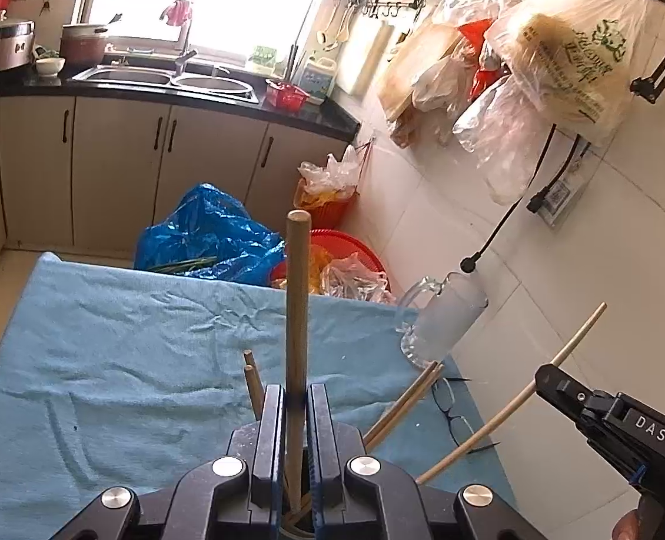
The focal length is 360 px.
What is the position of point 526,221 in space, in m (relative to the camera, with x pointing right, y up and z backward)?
(0.392, 0.104, -0.654)

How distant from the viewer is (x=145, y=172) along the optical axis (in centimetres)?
120.9

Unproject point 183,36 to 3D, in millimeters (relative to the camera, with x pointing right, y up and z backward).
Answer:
(-637, 1088, -1303)

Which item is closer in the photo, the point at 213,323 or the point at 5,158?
the point at 213,323

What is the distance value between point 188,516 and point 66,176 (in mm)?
1495

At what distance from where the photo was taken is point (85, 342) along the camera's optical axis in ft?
1.166

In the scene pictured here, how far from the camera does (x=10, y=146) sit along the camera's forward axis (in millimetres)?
910

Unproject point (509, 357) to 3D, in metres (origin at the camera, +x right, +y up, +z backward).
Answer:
(0.357, -0.165, -0.645)

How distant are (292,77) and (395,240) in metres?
1.040

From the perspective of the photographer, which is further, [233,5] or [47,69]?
[233,5]

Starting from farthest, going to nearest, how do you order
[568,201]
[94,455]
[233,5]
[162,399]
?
[233,5] → [568,201] → [162,399] → [94,455]

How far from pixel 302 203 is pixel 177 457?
3.366 ft

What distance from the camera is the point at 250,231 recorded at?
31.79 inches

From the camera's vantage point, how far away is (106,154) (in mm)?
1107

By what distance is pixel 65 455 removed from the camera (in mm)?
246

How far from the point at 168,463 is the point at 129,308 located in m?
0.220

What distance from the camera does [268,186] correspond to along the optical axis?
1411 millimetres

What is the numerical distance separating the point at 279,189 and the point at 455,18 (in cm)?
96.4

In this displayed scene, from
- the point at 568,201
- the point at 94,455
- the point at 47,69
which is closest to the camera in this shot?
the point at 94,455

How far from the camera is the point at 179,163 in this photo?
1233 millimetres

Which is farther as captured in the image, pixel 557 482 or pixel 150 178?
pixel 150 178

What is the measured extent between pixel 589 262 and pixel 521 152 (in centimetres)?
24.9

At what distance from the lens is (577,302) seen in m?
0.534
